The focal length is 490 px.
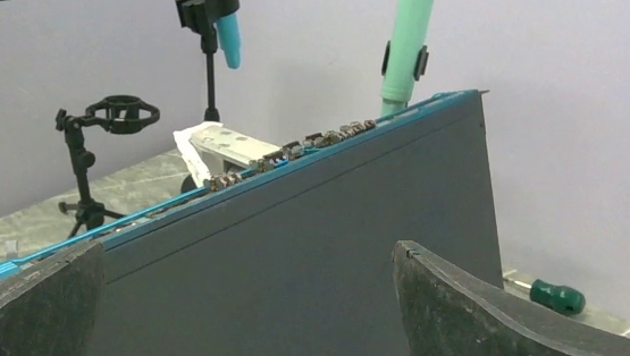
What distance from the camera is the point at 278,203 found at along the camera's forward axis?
310mm

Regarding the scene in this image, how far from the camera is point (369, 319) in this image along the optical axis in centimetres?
37.6

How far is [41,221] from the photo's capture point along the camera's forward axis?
28.12 inches

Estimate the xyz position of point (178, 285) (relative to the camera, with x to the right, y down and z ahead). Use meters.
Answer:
(-0.074, 0.058, 0.261)

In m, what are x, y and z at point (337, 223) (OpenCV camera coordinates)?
(0.015, 0.032, 0.349)

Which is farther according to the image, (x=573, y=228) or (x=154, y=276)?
(x=573, y=228)

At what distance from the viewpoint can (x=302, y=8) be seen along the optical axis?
2.666 ft

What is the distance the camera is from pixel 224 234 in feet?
0.923

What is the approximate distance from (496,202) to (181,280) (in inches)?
21.99

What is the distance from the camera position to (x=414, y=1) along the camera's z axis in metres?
0.489

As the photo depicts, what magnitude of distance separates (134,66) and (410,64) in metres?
0.562

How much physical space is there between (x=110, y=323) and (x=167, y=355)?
3.9 cm

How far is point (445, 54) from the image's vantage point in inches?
27.35

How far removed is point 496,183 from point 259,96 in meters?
0.451

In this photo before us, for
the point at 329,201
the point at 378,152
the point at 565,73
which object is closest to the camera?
the point at 329,201

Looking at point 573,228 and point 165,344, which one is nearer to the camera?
point 165,344

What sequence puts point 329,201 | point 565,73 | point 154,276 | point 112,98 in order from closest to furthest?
1. point 154,276
2. point 329,201
3. point 565,73
4. point 112,98

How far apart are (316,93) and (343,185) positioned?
1.708 ft

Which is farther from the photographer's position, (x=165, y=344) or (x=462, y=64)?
(x=462, y=64)

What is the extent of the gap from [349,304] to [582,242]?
1.438ft

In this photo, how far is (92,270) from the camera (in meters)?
0.135

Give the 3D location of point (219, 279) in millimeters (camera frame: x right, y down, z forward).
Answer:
(-56, 59, 280)

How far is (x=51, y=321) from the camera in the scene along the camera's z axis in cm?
10.8
